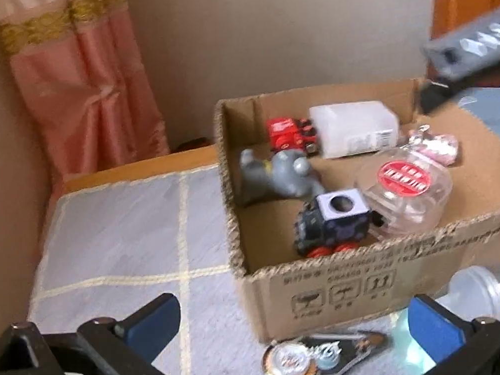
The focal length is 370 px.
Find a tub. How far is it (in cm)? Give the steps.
Pixel: (354, 128)
Opposite edges: (316, 134), (399, 120)
Span in the image = sqrt((399 - 316)^2 + (134 - 120)^2) = 84 px
Physical span: about 9.0 cm
Distance from the camera = focal length * physical span / span in the image = 370 * 9.0 / 84 = 39.6 cm
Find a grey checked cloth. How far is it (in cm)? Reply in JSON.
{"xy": [114, 234], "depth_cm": 33.1}
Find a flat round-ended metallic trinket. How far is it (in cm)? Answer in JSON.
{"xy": [309, 364], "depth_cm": 22.9}
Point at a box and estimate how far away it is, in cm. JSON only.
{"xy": [399, 274], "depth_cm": 23.2}
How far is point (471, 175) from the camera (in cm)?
35.4
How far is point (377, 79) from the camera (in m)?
0.972
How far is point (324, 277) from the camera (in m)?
0.213
